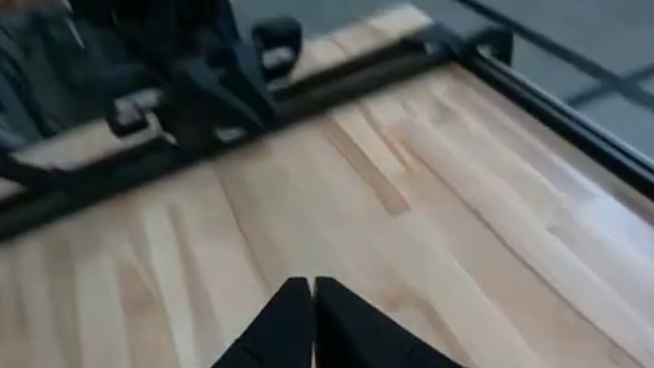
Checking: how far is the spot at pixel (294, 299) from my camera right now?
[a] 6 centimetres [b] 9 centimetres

[b]

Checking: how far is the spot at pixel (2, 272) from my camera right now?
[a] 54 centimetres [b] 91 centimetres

[a]

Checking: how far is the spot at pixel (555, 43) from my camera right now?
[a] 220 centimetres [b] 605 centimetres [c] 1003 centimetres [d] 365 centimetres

[a]

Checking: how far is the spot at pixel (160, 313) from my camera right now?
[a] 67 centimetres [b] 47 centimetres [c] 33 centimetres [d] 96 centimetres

[b]

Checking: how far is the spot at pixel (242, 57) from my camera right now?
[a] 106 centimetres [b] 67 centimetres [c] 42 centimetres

[c]

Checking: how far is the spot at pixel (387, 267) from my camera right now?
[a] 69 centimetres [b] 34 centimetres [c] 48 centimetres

[c]

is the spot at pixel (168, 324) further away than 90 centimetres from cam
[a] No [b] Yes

[a]

